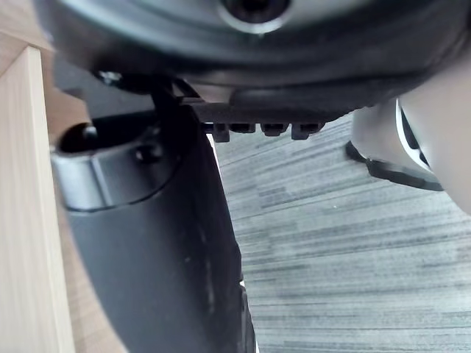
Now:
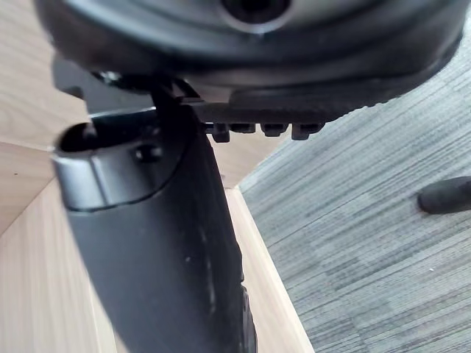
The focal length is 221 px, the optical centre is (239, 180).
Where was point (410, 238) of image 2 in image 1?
[328, 180]
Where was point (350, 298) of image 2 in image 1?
[271, 216]
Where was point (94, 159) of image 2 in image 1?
on the gripper
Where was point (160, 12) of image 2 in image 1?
on the gripper
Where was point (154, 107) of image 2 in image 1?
on the gripper
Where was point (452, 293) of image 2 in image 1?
[344, 227]
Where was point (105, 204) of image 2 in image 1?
on the gripper
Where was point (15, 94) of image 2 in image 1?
out of view
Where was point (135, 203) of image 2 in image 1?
on the gripper
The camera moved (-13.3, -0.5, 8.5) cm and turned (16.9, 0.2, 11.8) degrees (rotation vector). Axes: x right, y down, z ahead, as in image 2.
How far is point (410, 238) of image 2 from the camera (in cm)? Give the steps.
In image 1: (328, 180)
Lens distortion: small
Without the rotation = (328, 180) rotated by (-16.9, -0.2, -11.8) degrees = (335, 227)
Shift in x = 335 - 410 = -75 px
Pixels from centre = 335 - 239 = 96 px
Depth = (focal length · move right - pixels from centre · move ahead) / shift = (221 · (-13.3) - 96 · 8.5) / (-75) = (-2939.3 - 816) / (-75) = -3755.3 / (-75) = 50.1 cm
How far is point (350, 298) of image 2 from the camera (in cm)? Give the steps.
In image 1: (271, 216)
Lens distortion: small
Without the rotation = (271, 216) rotated by (-16.9, -0.2, -11.8) degrees = (288, 280)
Shift in x = 288 - 350 = -62 px
Pixels from centre = 288 - 239 = 49 px
Depth = (focal length · move right - pixels from centre · move ahead) / shift = (221 · (-13.3) - 49 · 8.5) / (-62) = (-2939.3 - 416.5) / (-62) = -3355.8 / (-62) = 54.1 cm
